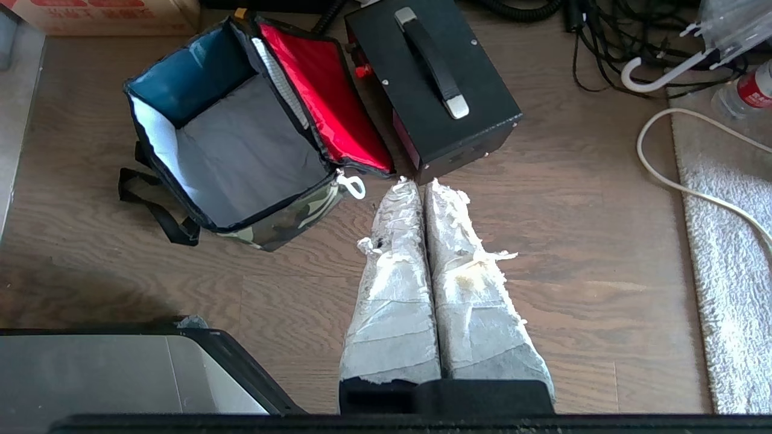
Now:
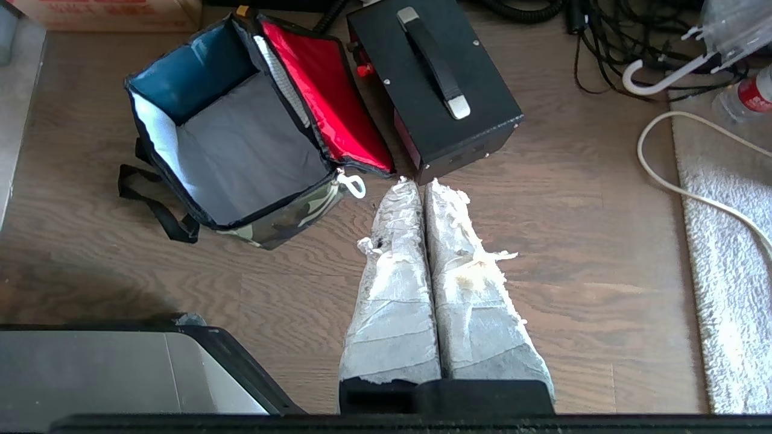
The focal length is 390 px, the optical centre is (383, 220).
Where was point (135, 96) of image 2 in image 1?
[134, 100]
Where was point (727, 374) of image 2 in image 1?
[730, 370]
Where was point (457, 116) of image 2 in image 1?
[456, 115]
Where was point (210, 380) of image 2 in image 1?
[211, 382]
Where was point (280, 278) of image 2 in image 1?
[281, 279]
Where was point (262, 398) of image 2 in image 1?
[263, 399]
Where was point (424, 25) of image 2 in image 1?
[422, 25]
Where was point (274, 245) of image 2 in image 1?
[275, 247]
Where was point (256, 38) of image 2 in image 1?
[254, 41]
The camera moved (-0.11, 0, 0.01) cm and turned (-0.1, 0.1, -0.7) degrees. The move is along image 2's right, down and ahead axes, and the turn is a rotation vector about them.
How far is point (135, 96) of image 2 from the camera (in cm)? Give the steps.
Match in image 1: (134, 100)
Lens distortion: small
Without the rotation = (134, 100) rotated by (0.1, -0.1, 0.7) degrees = (134, 96)
Shift in x = 134 − 135 = -1 px, too small to triangulate
Depth ≈ 56.4 cm
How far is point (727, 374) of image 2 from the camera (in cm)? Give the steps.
Match in image 1: (730, 370)
Lens distortion: small
Without the rotation = (730, 370) rotated by (0.1, -0.1, 0.7) degrees = (727, 373)
Shift in y = 373 − 374 = -1 px, too small to triangulate
Depth ≈ 62.9 cm
